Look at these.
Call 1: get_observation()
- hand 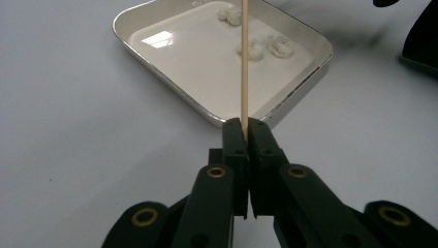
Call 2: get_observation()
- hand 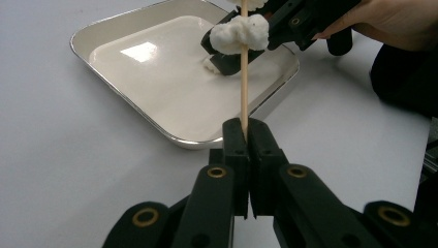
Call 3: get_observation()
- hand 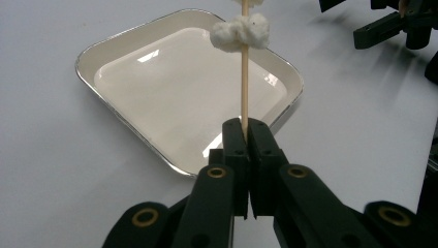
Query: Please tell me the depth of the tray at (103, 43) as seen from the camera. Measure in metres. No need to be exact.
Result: 0.19 metres.
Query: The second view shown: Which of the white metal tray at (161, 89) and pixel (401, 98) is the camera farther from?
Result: Pixel (401, 98).
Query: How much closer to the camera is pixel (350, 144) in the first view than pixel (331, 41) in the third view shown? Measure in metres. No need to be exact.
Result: 0.13 metres.
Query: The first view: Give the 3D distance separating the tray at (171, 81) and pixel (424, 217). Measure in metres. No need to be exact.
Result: 0.18 metres.
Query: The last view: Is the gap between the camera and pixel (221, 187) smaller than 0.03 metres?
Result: No.
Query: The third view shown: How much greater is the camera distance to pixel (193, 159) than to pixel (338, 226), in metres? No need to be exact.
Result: 0.11 metres.
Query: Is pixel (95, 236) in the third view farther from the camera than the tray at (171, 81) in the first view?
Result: No.
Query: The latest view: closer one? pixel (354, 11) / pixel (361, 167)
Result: Pixel (361, 167).
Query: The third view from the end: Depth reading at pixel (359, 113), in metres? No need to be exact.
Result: 0.19 metres.
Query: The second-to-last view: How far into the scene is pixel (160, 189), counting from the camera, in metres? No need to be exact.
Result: 0.13 metres.
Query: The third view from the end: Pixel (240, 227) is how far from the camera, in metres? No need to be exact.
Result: 0.12 metres.
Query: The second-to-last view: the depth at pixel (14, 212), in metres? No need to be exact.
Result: 0.11 metres.
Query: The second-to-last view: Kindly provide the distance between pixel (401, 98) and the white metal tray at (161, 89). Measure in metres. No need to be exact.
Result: 0.22 metres.
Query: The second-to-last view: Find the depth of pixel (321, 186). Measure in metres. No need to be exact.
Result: 0.06 metres.
